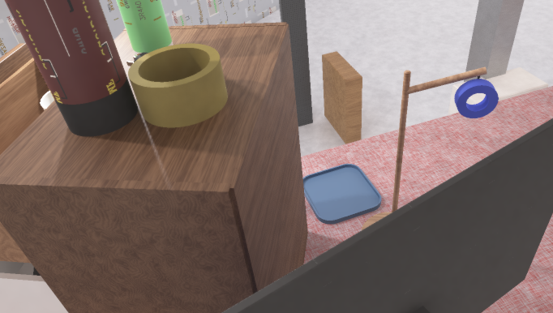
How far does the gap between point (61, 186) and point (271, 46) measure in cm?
31.5

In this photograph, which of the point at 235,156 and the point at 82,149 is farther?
the point at 82,149

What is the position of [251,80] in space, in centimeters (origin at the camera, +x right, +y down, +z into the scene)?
(-2.9, -8.9, 52.1)

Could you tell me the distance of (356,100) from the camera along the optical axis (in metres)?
2.420

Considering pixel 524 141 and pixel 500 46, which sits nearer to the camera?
pixel 524 141

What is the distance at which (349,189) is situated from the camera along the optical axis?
100.9 centimetres

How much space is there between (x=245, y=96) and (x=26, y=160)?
0.232 meters

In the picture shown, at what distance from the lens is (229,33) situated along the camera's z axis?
633 mm

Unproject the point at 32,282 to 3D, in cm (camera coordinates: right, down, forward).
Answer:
(-31.2, 16.1, 56.6)

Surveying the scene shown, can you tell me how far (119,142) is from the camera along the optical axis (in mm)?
451

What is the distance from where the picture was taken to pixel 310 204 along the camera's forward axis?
0.975 m

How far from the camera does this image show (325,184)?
3.380 ft

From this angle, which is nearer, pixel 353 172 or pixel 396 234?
pixel 396 234

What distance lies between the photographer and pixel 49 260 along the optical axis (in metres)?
0.492

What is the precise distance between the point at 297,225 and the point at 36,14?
523 mm

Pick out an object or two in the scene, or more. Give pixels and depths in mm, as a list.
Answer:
- tray (340, 194): 1000 mm

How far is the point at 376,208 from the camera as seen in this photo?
0.954 m

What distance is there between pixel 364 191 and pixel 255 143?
59.4cm
